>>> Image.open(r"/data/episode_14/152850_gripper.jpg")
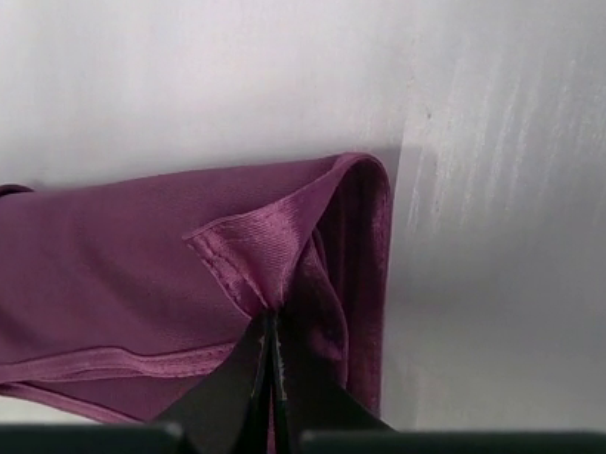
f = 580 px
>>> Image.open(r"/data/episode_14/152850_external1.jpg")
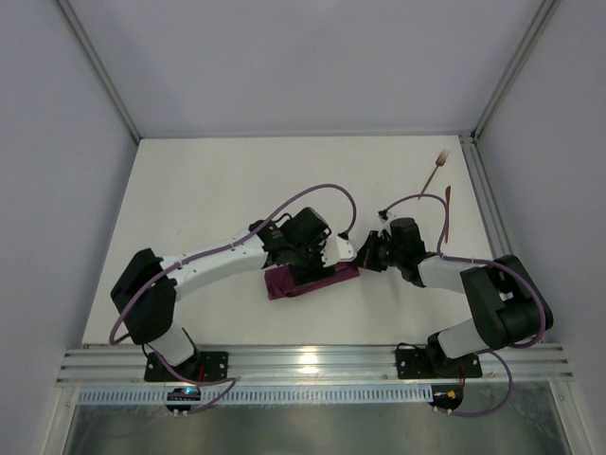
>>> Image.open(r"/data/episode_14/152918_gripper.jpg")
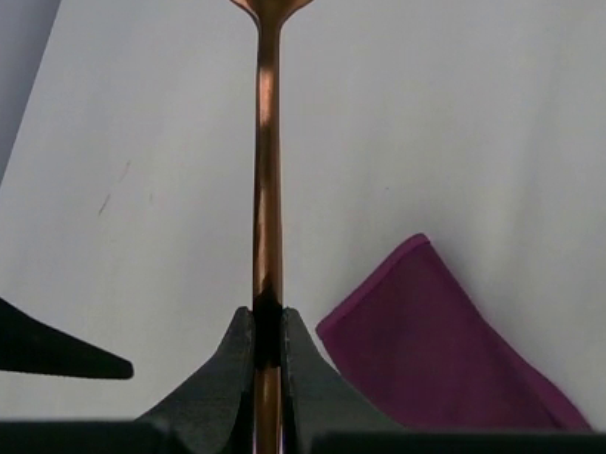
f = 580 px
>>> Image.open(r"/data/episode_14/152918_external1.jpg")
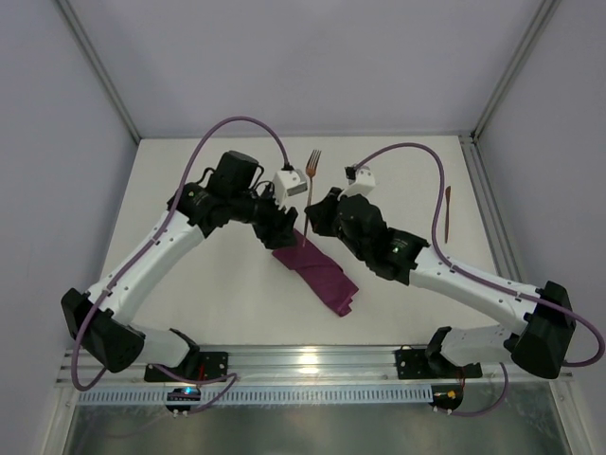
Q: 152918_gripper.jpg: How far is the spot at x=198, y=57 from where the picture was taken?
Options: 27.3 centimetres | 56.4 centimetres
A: 56.4 centimetres
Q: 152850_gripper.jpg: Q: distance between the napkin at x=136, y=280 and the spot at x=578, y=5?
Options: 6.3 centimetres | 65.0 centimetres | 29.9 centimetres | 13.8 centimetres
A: 13.8 centimetres
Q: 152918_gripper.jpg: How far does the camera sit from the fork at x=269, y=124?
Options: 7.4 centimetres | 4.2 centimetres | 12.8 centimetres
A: 12.8 centimetres
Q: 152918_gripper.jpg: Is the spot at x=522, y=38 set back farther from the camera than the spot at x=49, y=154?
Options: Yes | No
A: No
